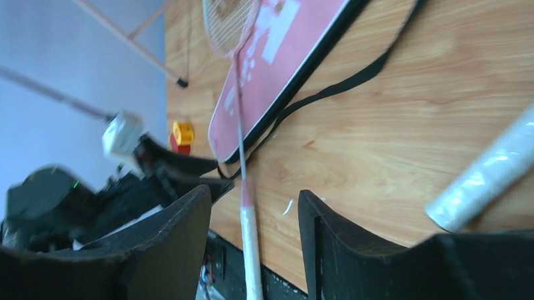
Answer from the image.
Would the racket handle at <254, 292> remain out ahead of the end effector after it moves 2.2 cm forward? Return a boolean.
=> true
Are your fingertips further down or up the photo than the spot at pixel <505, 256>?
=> up
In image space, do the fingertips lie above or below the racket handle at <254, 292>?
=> above
